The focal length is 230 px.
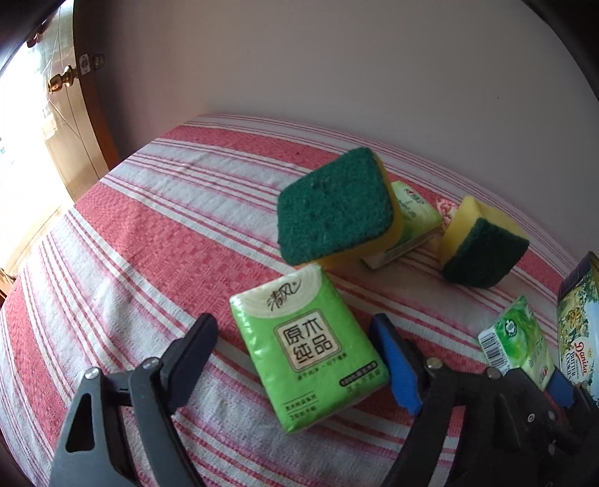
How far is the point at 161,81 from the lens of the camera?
12.96 inches

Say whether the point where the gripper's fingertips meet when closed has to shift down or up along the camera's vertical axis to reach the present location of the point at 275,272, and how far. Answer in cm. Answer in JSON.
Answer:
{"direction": "up", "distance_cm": 2.5}

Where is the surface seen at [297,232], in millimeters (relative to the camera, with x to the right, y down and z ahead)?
(3, -12, 123)

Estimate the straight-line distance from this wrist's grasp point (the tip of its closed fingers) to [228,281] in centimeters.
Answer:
4.5

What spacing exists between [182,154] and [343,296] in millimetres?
252

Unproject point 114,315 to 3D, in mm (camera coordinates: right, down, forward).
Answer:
(-119, 40, 115)

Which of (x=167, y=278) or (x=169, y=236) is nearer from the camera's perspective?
(x=167, y=278)

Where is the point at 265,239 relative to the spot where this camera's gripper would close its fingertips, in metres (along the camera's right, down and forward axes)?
(-0.019, -0.046, 0.029)

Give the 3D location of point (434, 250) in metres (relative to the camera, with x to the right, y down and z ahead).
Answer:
(0.111, -0.004, 0.156)

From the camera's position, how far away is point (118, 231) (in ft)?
0.53

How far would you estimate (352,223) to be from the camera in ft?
0.34

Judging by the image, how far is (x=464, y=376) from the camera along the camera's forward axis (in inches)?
2.43

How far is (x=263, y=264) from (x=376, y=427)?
11.8cm

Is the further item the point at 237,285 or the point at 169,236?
the point at 169,236

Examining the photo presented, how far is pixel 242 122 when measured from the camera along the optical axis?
1.006 feet

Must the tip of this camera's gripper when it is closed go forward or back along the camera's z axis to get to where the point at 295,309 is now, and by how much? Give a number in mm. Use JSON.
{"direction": "back", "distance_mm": 31}

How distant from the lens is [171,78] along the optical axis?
0.32 metres

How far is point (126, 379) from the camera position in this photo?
0.06m

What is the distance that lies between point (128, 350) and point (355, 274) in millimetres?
151

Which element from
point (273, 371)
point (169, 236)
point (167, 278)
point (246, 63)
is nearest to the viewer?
point (273, 371)

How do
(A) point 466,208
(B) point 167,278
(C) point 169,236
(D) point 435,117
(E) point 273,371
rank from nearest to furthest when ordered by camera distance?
(E) point 273,371 < (A) point 466,208 < (B) point 167,278 < (C) point 169,236 < (D) point 435,117

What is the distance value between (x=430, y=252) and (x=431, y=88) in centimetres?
22.6

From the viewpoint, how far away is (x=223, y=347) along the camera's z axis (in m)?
0.11

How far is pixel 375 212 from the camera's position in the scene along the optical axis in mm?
97

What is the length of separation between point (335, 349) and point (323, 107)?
32.4 cm

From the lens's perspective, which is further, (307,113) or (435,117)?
(307,113)

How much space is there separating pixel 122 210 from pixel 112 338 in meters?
0.14
